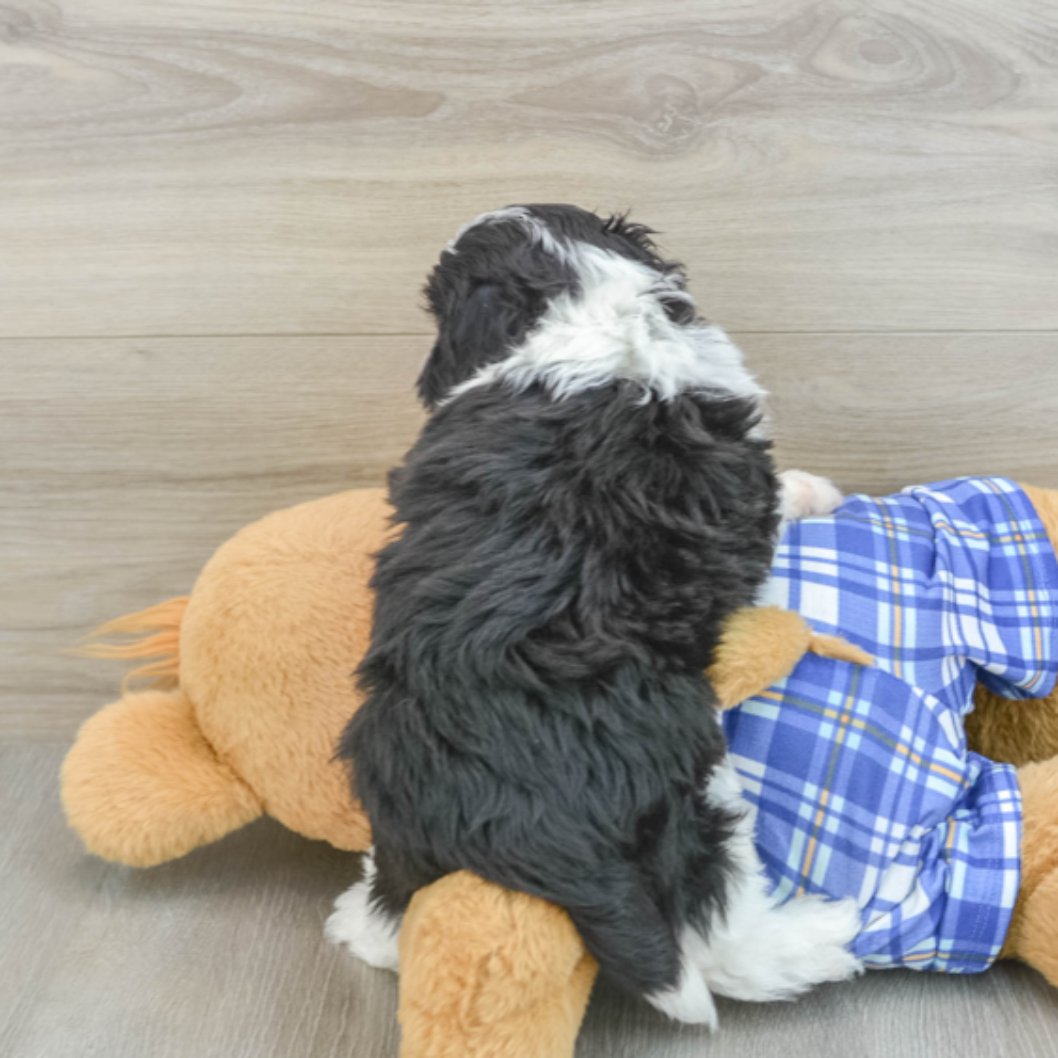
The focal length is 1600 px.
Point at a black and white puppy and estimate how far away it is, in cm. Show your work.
Location: (577, 618)
Edges: (548, 206), (610, 979)
Apparent size = √((610 - 548)² + (979 - 206)²) = 775 px
True size ≈ 27.4 cm
Depth = focal length × true size / apparent size = 1600 × 27.4 / 775 = 56.6 cm
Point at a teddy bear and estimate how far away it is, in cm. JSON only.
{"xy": [797, 678], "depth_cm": 61.7}
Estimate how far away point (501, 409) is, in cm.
56.5
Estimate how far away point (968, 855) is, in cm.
62.3
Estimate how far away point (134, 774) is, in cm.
69.7
